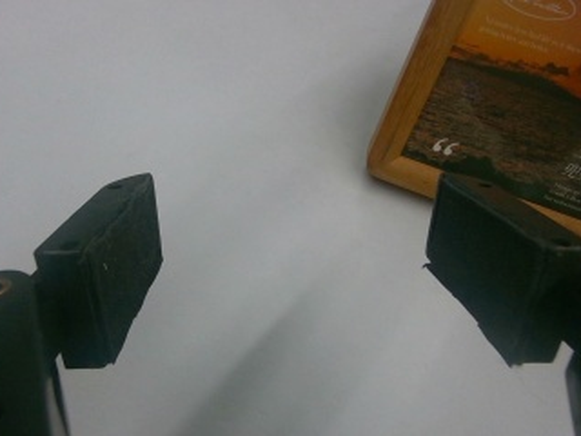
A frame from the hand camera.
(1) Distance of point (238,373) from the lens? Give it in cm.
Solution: approx. 14.8 cm
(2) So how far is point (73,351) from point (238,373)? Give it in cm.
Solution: approx. 8.4 cm
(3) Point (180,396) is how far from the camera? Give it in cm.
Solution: approx. 14.0 cm
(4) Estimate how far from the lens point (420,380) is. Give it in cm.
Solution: approx. 16.0 cm
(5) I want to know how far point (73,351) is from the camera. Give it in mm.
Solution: approx. 74 mm
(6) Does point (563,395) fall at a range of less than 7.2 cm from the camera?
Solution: no
